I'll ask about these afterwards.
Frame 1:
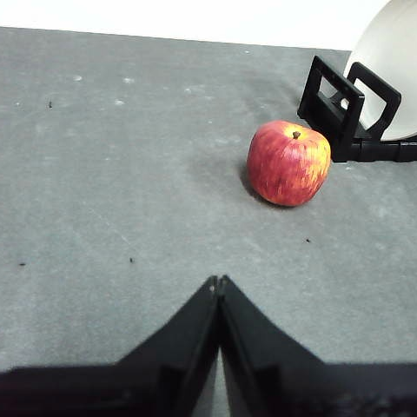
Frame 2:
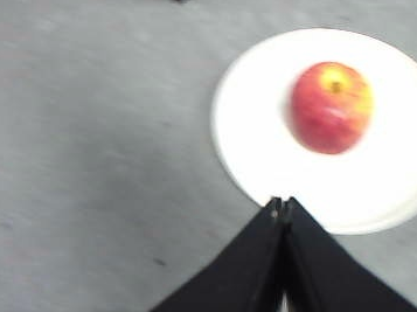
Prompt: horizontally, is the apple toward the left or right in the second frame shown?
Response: right

